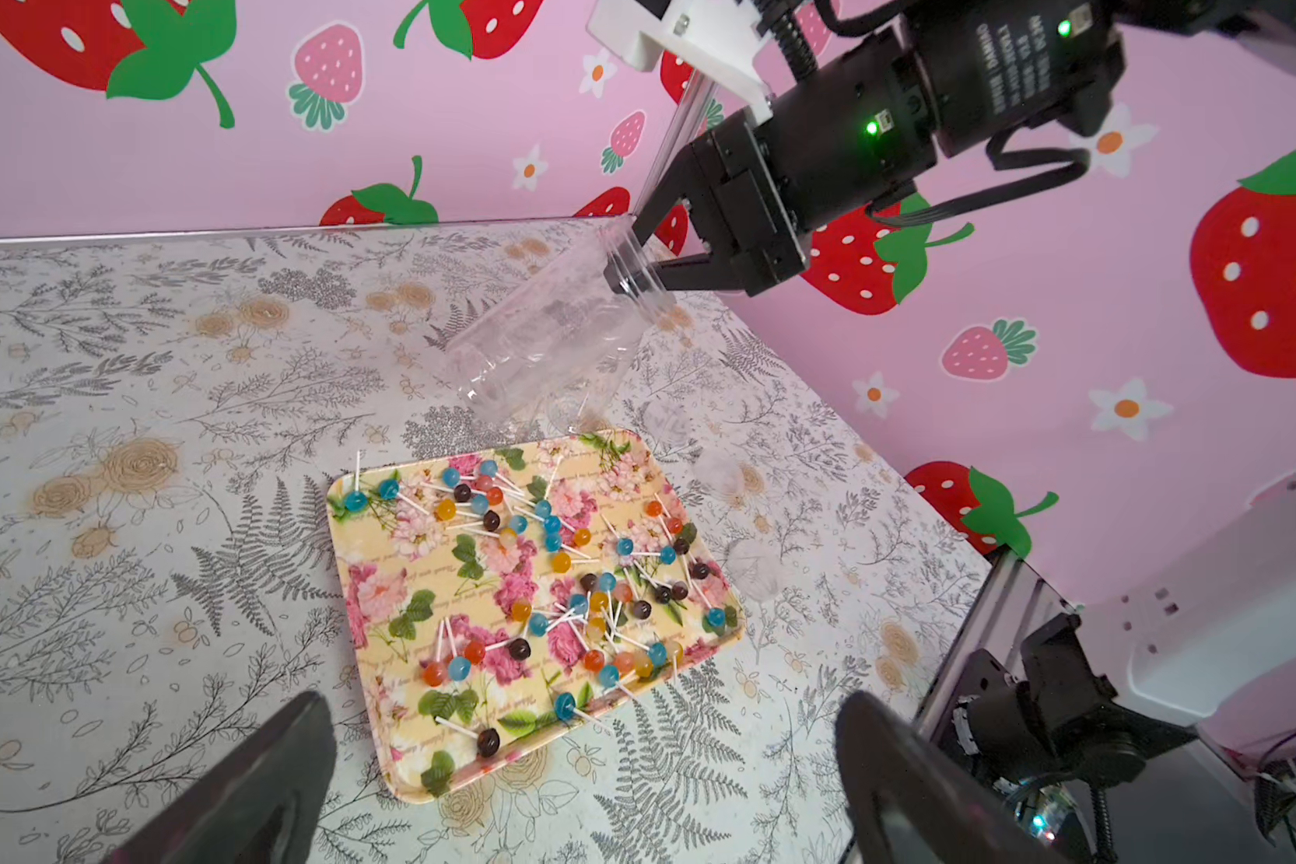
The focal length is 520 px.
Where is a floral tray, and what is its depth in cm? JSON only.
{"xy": [396, 737], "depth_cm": 30.6}
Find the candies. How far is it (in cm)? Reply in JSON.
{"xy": [590, 601], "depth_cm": 39.9}
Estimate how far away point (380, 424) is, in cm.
44.1
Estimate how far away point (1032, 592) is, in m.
0.62
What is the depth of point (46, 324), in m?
0.39
